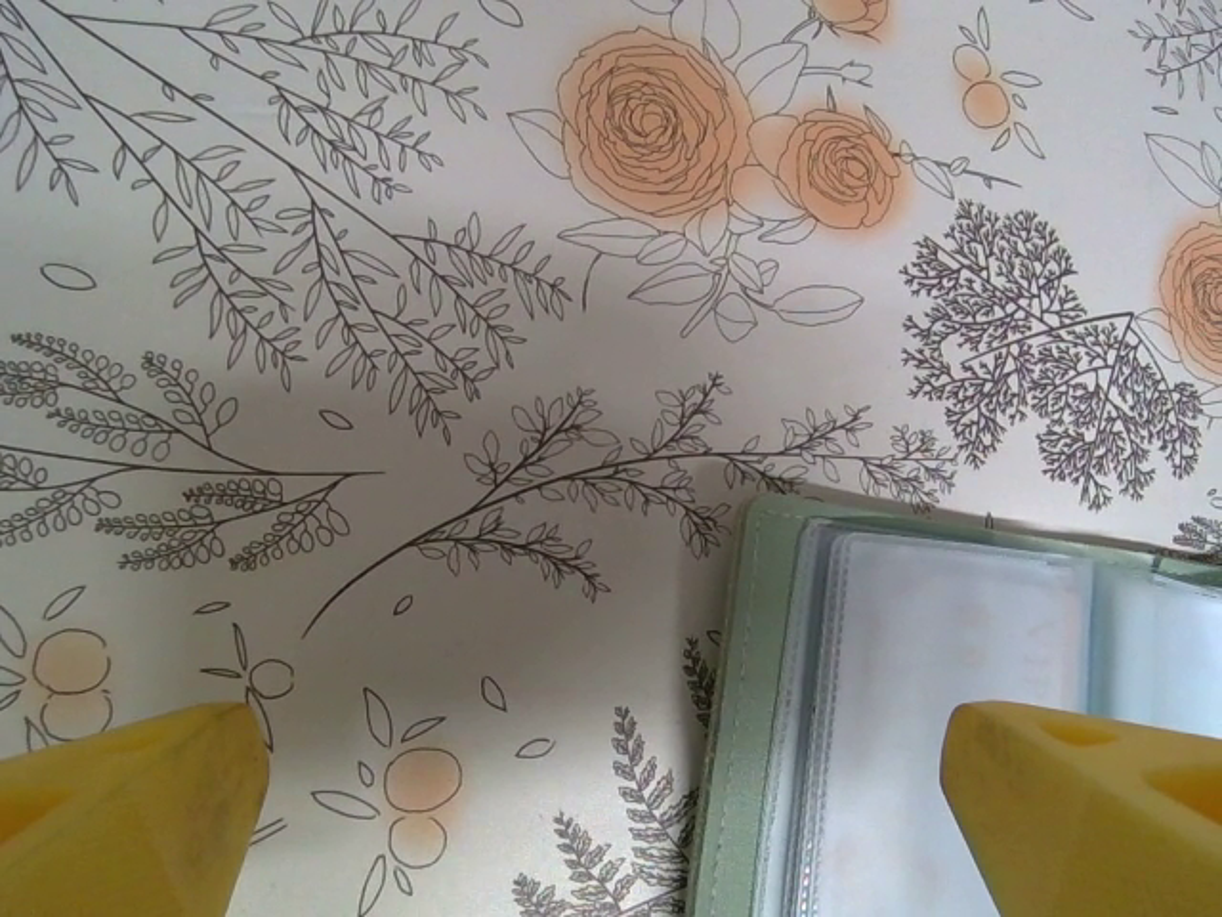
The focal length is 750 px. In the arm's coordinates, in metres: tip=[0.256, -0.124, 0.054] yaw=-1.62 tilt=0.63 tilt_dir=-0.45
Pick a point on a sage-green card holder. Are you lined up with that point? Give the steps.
Sage-green card holder: pixel (871, 621)
Where the gripper would land if it went straight down: (567, 679)
Offset right in the picture ≈ 0.055 m
Offset up in the picture ≈ 0.009 m
Picture right, in the arm's axes = (cos(yaw), sin(yaw)) = (cos(-1.62), sin(-1.62)) = (-0.049, -0.999)
Picture up, in the arm's axes = (-sin(yaw), cos(yaw)) = (0.999, -0.049)
Move = offset right × picture right + offset up × picture up = 0.055 × (-0.049, -0.999) + 0.009 × (0.999, -0.049) = (0.006, -0.055) m
New position = tip + move = (0.256, -0.124) + (0.006, -0.055) = (0.262, -0.179) m
Distance to move = √(0.006² + (-0.055)²) = 0.055 m
Lined up (within 0.02 m)? 0.055 ≥ 0.02, so no
